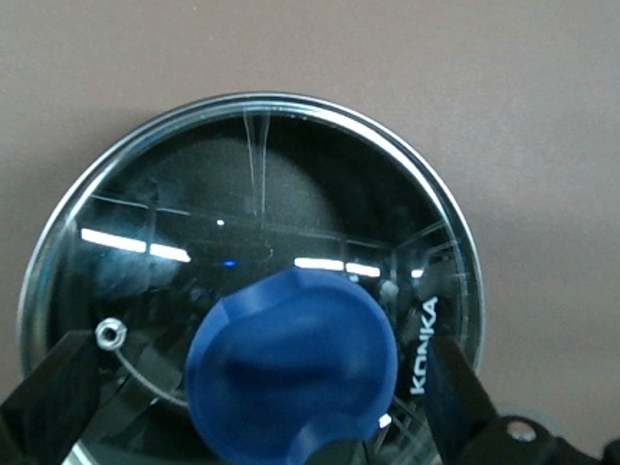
Operator: Work out how far the blue knob is from the camera's viewpoint. Use centimetres.
Robot: 15.4 cm.
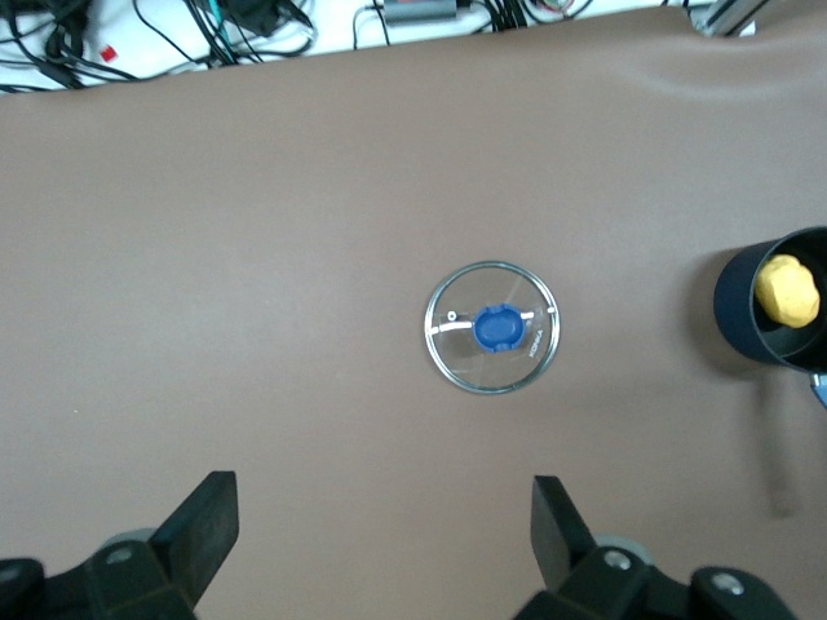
Operator: Work out how far the lid is from the camera's viewpoint. Use centimetres.
Robot: 60.0 cm.
